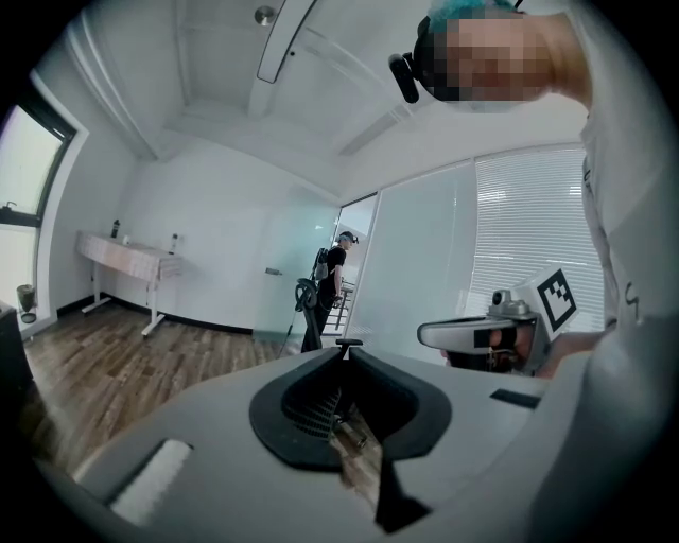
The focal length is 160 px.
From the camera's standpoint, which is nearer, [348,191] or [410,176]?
[410,176]

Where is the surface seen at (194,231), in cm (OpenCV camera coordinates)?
(-186.2, -50.1, 158.9)

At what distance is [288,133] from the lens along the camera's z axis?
2.06 m

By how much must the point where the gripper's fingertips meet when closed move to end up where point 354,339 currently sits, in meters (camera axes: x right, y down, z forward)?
(0.115, 0.576, 1.285)

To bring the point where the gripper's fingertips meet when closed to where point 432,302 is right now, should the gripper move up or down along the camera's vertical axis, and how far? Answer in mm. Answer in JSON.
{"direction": "down", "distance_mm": 184}

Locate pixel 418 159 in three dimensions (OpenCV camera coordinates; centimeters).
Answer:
(82.9, -120.3, 142.6)

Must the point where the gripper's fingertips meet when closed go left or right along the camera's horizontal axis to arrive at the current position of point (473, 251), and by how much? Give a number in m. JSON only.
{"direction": "right", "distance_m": 0.897}

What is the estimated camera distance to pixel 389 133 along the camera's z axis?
74.14 inches

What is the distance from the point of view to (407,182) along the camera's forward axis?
152.5 cm

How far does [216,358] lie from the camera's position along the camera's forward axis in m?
1.32

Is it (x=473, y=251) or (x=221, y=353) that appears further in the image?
(x=221, y=353)

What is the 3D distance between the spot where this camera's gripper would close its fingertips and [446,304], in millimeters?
1172

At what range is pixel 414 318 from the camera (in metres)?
1.19

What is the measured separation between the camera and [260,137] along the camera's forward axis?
185.6 centimetres

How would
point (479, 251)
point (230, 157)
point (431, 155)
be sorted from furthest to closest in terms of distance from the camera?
point (230, 157)
point (431, 155)
point (479, 251)

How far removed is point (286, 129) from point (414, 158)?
206.9cm

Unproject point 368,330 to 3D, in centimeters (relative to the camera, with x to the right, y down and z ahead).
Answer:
(27.2, 59.4, 153.6)

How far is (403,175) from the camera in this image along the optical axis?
156.6 cm

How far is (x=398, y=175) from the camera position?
5.341 ft

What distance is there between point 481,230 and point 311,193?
7.399 feet

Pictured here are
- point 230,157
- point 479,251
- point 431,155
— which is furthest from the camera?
point 230,157

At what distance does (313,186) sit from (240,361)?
8.581ft

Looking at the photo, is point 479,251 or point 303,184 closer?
point 479,251

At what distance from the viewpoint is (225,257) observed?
1.83m

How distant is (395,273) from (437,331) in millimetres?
1349

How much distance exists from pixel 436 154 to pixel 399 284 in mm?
1364

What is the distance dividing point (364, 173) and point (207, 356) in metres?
3.09
